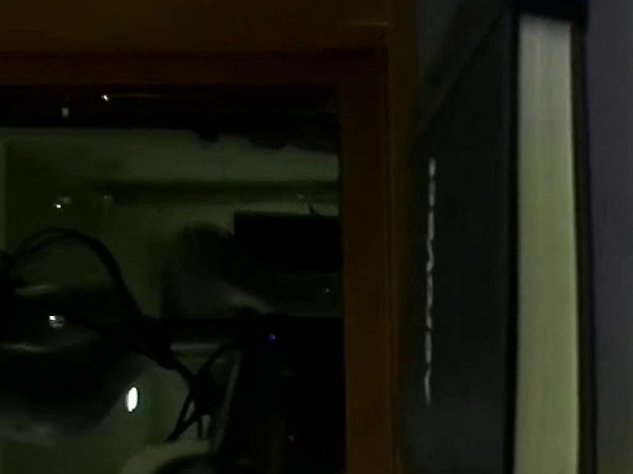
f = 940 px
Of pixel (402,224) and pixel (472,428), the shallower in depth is pixel (472,428).
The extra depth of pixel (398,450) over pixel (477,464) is 22.9 centimetres.
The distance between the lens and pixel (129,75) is 45.8 centimetres.
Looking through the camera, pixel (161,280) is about 140.5 centimetres away.
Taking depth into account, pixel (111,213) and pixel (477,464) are 444.8 centimetres apart.
